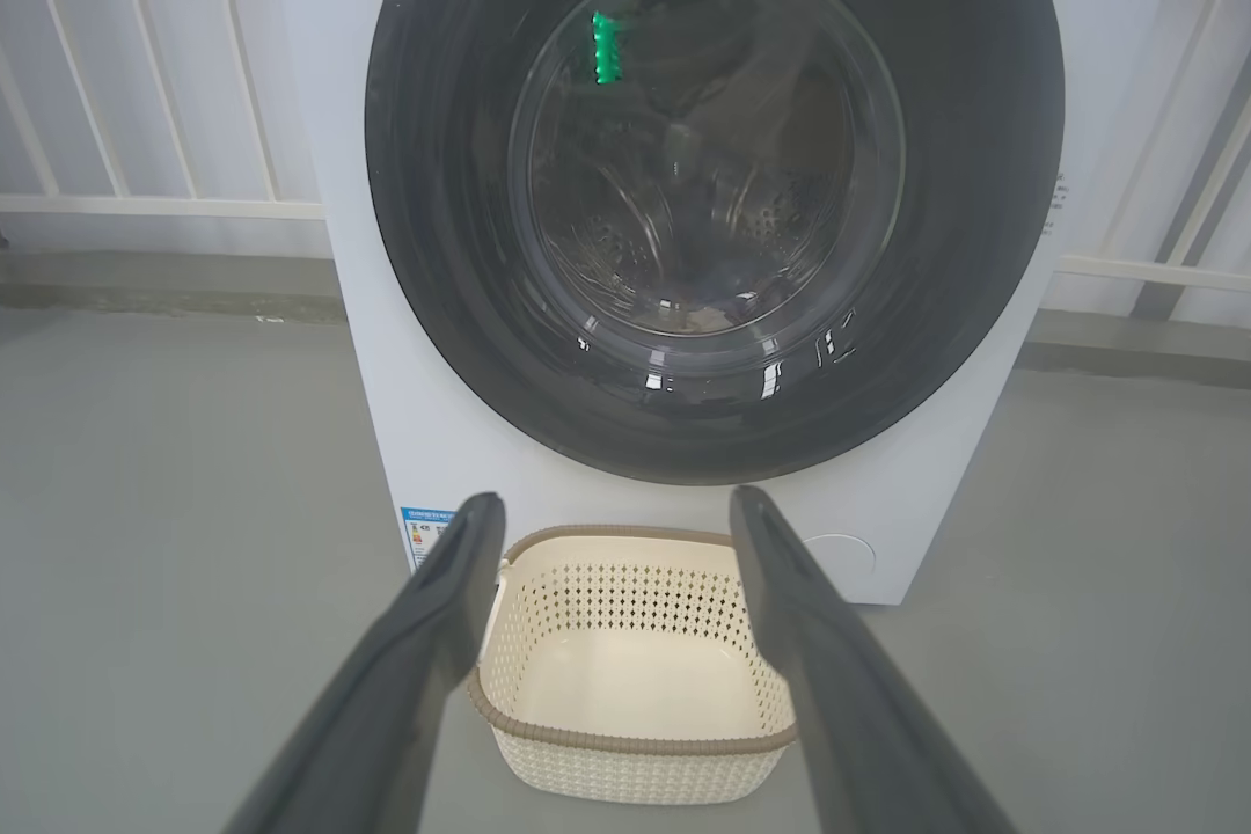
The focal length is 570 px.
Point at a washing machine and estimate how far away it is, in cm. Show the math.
Location: (697, 210)
Edges: (345, 301), (1038, 301)
Span in pixels = 1038 − 345 = 693 px
Real span ≈ 56.6 cm
Depth = focal length × real span ÷ span in pixels = 570 × 56.6 ÷ 693 = 46.6 cm
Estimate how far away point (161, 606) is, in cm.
59.8
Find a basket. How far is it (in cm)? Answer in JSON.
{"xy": [626, 687], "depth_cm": 56.7}
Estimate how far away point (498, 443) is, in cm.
53.5
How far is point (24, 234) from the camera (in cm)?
123.3
